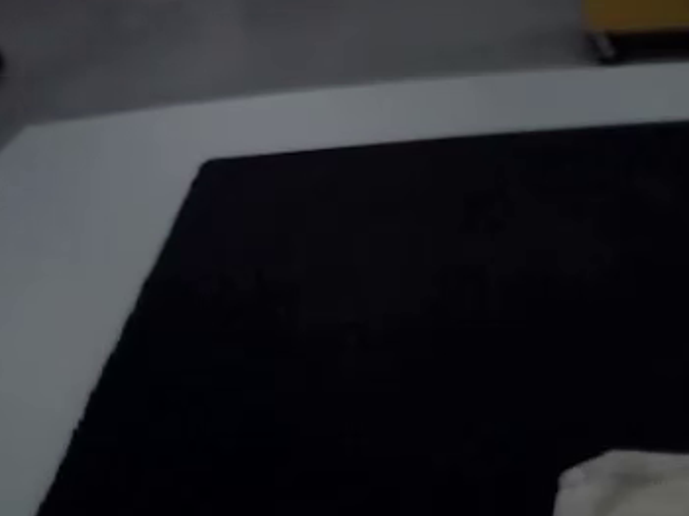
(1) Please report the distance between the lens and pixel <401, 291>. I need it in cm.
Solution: 64.5 centimeters
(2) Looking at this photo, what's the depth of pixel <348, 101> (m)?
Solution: 1.059 meters
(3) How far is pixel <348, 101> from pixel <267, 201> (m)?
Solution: 0.281 meters
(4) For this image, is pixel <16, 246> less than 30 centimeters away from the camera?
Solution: No
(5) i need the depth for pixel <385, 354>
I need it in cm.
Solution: 57.9 centimeters
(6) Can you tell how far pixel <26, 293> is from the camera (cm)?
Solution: 71.0 centimeters
